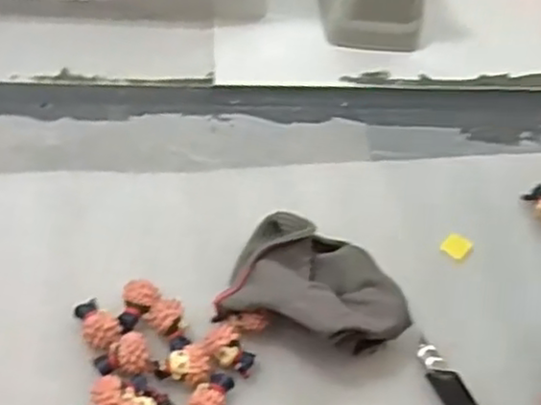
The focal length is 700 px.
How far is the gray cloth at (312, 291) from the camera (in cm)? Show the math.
Opposite edges: (230, 276), (411, 323)
Real size ≈ 10.4 cm
Size in the image = sqrt((411 - 230)^2 + (323 - 276)^2) = 187 px
Distance from the camera = focal length * real size / size in the image = 700 * 10.4 / 187 = 38.9 cm
